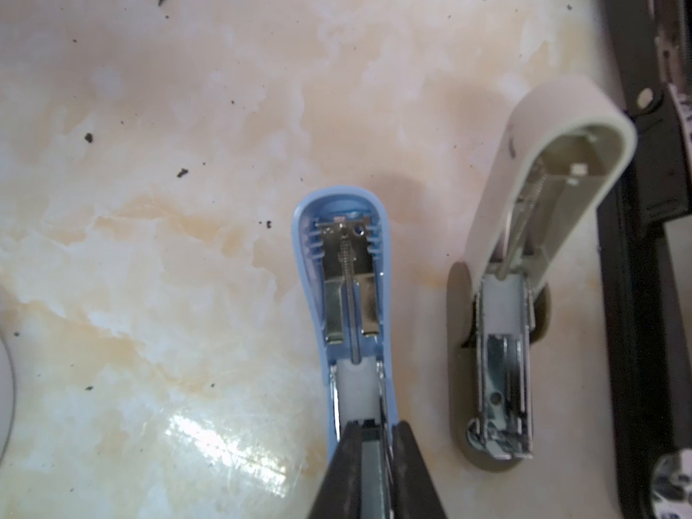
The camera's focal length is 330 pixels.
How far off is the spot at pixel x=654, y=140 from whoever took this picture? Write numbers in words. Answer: Ten centimetres
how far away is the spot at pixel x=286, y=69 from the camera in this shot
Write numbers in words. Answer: Fourteen centimetres
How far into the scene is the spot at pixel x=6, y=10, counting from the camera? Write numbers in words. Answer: Sixteen centimetres
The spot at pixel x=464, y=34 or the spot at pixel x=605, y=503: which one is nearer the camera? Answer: The spot at pixel x=605, y=503
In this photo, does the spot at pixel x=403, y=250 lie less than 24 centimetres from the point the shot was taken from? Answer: Yep
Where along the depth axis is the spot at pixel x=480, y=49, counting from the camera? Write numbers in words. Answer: Fourteen centimetres
